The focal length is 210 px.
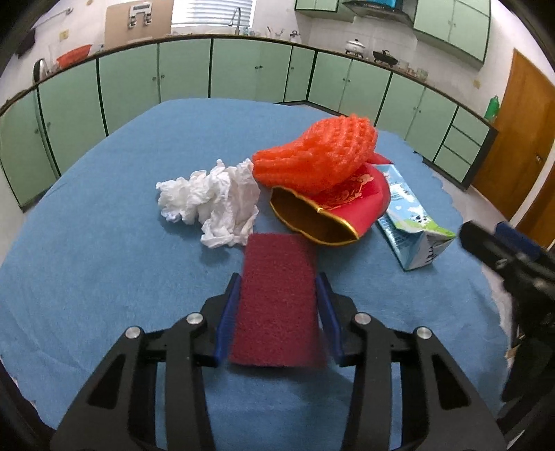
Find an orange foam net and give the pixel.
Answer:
[319,156]

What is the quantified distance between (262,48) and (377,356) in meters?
2.102

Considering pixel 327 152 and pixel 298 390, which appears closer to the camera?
pixel 298 390

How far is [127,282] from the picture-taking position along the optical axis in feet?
0.376

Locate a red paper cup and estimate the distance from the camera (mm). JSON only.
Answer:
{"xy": [333, 212], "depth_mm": 119}

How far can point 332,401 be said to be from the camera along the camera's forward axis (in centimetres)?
8.6

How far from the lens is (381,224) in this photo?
18.0 centimetres

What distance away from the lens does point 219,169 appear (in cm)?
14.2

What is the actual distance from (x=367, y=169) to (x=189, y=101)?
425 millimetres

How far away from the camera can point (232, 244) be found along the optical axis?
142 millimetres

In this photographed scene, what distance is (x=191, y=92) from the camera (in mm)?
1275

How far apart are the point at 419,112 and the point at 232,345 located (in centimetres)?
223.7

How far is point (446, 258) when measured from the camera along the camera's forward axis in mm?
167

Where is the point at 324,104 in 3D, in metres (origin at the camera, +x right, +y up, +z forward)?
(0.517, 1.443, 2.160)

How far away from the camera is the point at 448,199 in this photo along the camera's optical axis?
0.785 ft

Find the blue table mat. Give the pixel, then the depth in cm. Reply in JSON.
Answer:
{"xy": [104, 243], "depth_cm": 13.0}

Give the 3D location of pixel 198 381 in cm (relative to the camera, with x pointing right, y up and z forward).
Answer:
(-2.6, -4.8, 5.0)

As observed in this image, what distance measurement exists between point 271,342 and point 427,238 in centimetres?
13.5

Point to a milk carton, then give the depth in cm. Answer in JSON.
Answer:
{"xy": [409, 226], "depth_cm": 16.8}

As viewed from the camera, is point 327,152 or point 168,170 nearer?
point 327,152

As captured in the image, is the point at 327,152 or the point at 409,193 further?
the point at 409,193
